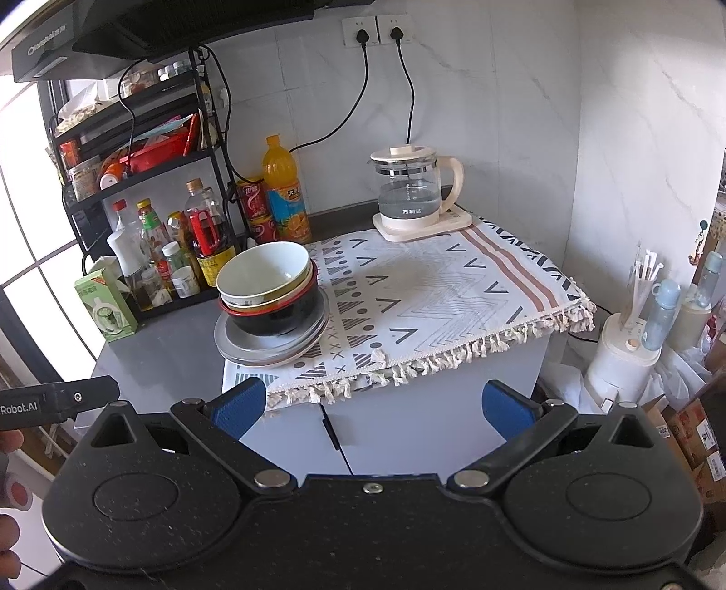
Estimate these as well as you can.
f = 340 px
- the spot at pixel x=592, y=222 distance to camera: 1016 millimeters
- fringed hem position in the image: x=457, y=352
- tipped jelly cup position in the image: No tipped jelly cup in view
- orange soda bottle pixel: x=284, y=191
